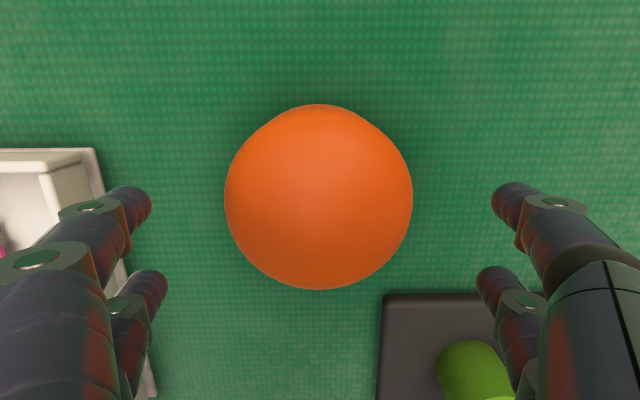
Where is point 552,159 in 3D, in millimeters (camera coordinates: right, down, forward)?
(183, -32, 246)

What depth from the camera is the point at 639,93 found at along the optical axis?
229 millimetres

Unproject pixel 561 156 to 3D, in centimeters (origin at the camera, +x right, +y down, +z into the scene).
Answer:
(19.0, -3.4, 24.5)

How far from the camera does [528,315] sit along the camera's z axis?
12.1cm

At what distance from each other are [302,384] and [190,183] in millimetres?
235

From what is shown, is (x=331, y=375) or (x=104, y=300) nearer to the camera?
(x=104, y=300)

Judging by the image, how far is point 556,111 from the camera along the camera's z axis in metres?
0.233

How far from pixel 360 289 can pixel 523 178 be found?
165 mm

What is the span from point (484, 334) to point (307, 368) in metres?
0.173

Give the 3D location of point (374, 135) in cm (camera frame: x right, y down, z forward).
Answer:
(3.1, -3.6, 17.5)

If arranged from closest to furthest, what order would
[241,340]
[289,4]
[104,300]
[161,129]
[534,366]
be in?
[104,300], [534,366], [289,4], [161,129], [241,340]

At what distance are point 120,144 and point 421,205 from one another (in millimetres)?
242

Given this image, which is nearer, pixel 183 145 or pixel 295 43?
pixel 295 43

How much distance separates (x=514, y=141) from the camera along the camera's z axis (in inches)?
9.47

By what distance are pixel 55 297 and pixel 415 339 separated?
0.927 feet

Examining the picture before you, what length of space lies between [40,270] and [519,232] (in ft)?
0.486

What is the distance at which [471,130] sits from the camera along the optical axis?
23.7 cm

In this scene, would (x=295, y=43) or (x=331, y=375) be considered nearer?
(x=295, y=43)

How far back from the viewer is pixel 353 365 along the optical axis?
0.317 m

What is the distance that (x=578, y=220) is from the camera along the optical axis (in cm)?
9.7

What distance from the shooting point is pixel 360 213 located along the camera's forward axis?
173 mm

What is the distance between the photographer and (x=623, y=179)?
0.252 meters

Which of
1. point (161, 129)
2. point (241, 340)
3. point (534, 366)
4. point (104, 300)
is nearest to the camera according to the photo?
point (104, 300)
